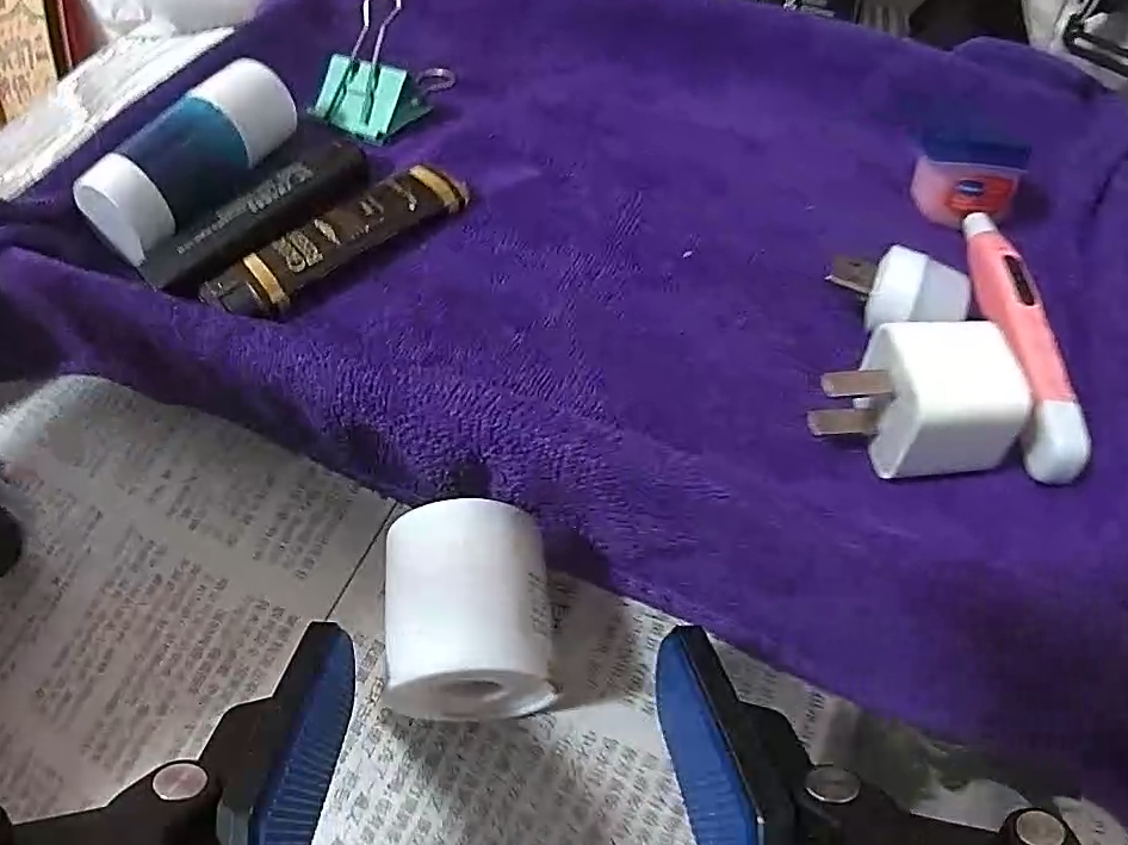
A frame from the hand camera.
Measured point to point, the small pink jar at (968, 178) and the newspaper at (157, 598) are nine inches apart.
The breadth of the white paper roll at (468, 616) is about one inch.
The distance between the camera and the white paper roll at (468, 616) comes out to four inches.
